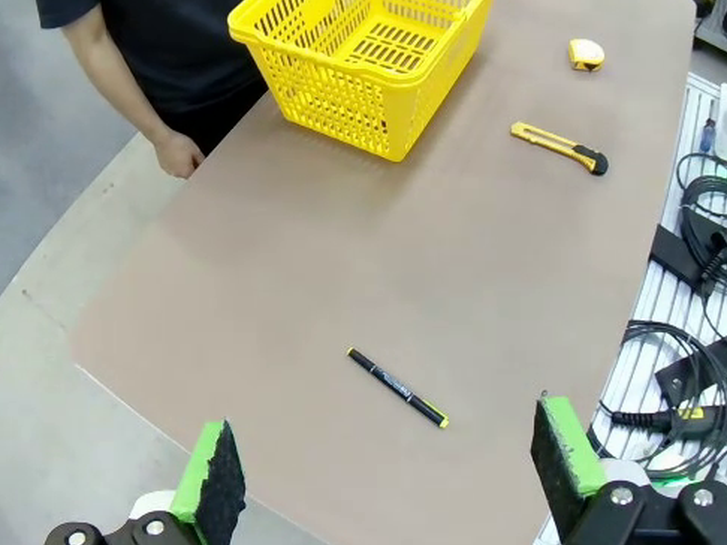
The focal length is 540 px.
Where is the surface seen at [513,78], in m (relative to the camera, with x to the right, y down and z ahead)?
(0.233, -0.297, 0.777)

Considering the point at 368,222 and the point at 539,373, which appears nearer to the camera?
the point at 539,373

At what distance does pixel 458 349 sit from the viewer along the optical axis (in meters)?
0.59

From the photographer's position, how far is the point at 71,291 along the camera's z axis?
5.392 feet

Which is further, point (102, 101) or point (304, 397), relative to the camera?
point (102, 101)

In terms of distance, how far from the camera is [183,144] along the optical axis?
2.916 feet

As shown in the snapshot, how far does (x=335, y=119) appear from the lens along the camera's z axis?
664 mm

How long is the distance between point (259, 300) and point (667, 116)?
2.207 ft

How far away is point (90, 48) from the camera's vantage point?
71.8 centimetres

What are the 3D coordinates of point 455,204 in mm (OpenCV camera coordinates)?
(117, -86, 677)

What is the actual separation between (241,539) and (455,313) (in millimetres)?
981

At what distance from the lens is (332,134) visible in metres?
0.70

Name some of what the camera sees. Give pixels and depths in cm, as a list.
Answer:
- pen [397,388]: 56.9 cm

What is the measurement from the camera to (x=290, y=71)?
0.61 meters

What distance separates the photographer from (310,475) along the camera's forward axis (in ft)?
1.75

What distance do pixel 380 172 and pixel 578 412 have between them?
38.7cm

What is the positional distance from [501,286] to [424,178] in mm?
178
